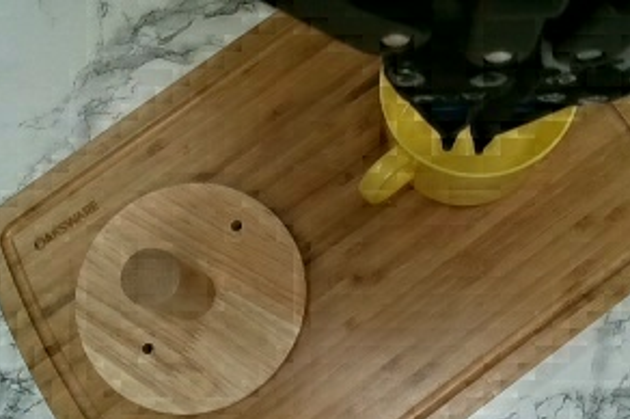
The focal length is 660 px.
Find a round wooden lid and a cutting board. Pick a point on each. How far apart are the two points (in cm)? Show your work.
Round wooden lid: at (193, 296), depth ≈ 37.1 cm
Cutting board: at (419, 325), depth ≈ 42.3 cm
Difference in the image plane ≈ 13.4 cm
Depth difference = 42.3 - 37.1 = 5.2 cm
Total distance = √(difference in the image plane² + depth difference²) = √(13.4² + 5.2²) = 14.4 cm
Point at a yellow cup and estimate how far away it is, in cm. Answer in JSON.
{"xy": [467, 180], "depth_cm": 37.1}
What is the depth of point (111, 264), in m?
0.415
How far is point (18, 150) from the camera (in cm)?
47.2
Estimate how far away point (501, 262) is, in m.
0.428
